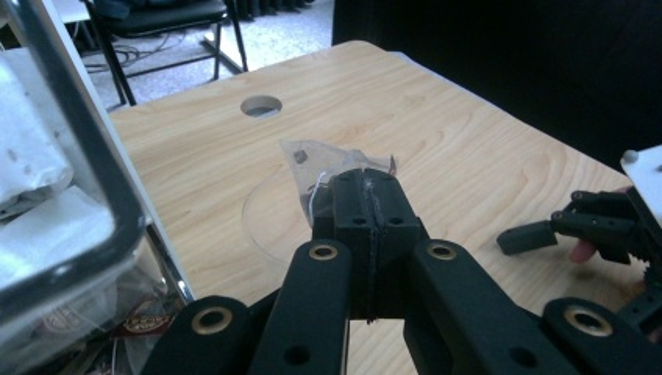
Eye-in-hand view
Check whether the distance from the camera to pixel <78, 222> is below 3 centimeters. No.
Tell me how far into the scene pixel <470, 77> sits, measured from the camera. The depth is 128.1 centimeters.
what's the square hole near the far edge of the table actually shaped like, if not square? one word Round
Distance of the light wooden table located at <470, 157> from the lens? About 37.4 centimeters.
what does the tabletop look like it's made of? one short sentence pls It looks like light wood or a wood-grain laminate.
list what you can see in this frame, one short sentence A wood-look table with a round hole, a clear plastic item, black gripper fingers, a second black gripper at right, a metal-framed bin with bags at left, and a black chair behind.
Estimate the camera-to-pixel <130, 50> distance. Roughly 171.5 centimeters from the viewpoint.
